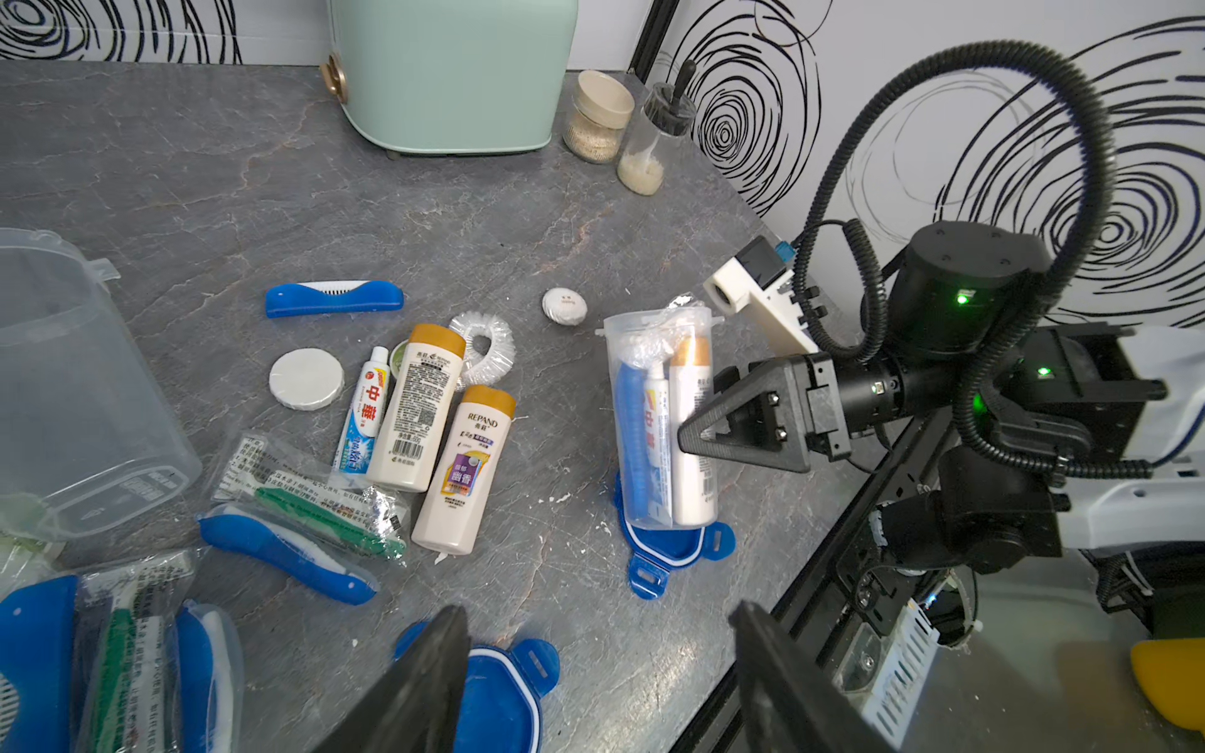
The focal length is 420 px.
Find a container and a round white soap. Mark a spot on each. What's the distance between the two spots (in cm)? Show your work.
Container: pixel (604, 103), depth ~ 52.4 cm
Round white soap: pixel (307, 372), depth ~ 30.7 cm
Difference across the image ~ 38.8 cm
Depth difference = 52.4 - 30.7 = 21.7 cm
Distance = sqrt(difference across the image**2 + depth difference**2) = sqrt(38.8**2 + 21.7**2) = 44.5 cm
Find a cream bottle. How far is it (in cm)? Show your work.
Position in the image: (449, 519)
Edges: (440, 461), (492, 478)
Span in pixels = sqrt((492 - 440)**2 + (478 - 461)**2) = 55 px
Real span ~ 3.8 cm
Depth = focal length * real span / span in pixels = 420 * 3.8 / 55 = 29.0 cm
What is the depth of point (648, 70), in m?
0.797
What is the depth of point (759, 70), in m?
0.667
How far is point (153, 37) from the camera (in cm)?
41.1
